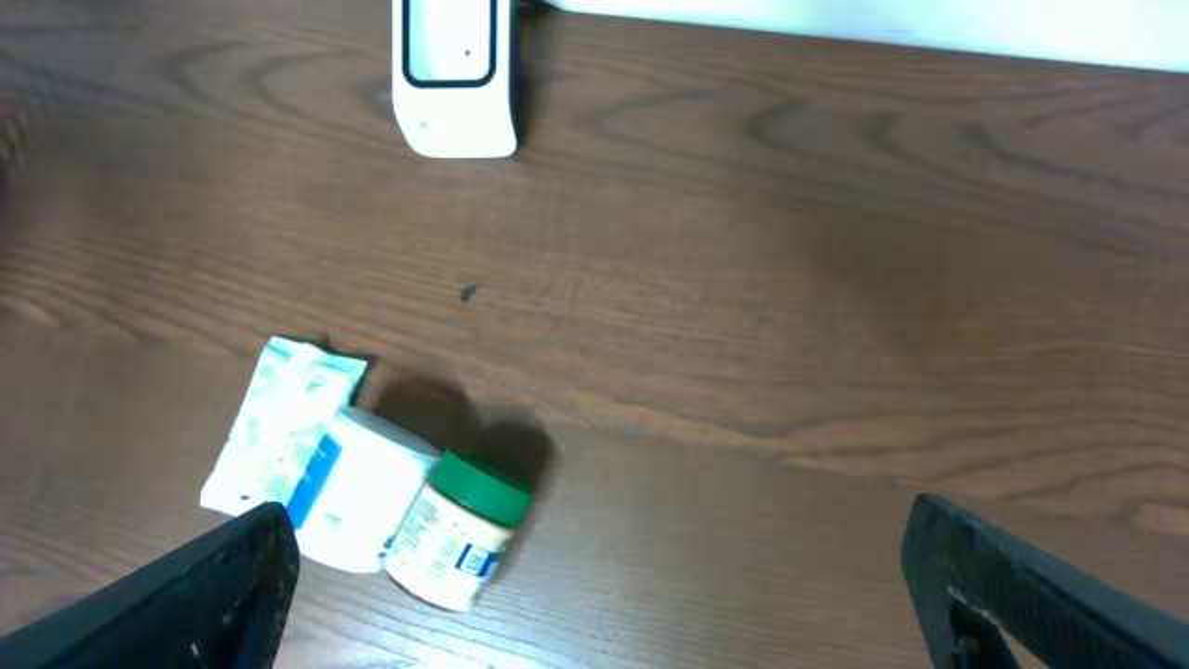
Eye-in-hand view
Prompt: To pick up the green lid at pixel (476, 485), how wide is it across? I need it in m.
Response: 0.027 m wide.

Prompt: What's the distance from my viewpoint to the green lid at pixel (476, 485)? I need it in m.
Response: Around 0.376 m.

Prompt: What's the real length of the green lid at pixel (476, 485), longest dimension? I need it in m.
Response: around 0.065 m

